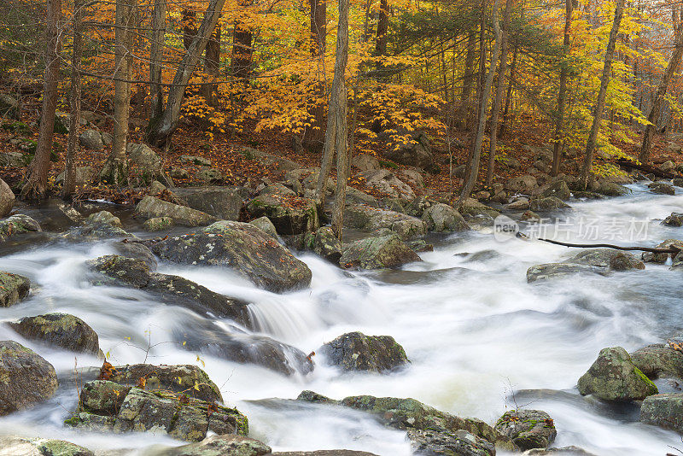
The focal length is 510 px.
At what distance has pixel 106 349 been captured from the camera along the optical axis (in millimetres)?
4844

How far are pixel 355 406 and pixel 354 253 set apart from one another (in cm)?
538

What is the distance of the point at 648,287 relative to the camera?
28.0 ft

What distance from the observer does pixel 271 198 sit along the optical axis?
37.1 feet

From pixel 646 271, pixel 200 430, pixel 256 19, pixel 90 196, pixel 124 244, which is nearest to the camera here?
pixel 200 430

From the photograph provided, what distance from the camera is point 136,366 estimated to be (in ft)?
13.4

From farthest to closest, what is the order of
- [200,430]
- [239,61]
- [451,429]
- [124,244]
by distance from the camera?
[239,61] → [124,244] → [451,429] → [200,430]

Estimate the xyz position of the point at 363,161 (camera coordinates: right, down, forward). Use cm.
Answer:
(75, -228, 1759)

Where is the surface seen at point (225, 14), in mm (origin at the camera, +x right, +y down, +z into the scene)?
(-3317, -6131, 14617)

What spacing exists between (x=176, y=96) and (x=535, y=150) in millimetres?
15599

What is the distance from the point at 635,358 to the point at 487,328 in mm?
2060

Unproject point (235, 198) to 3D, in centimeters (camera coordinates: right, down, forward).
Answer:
(-235, -65, 1128)

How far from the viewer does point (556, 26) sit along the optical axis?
73.3 feet

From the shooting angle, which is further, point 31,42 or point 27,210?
point 31,42

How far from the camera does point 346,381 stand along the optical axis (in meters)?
5.54

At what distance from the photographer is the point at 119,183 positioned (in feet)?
37.5

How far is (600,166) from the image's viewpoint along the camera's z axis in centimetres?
2008

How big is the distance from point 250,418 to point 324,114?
1461cm

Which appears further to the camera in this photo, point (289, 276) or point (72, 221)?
point (72, 221)

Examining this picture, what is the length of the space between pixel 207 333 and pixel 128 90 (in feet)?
23.6

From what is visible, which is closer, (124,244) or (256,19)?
(124,244)

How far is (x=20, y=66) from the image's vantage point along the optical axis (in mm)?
11203

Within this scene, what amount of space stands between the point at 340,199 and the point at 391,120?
9.50 meters
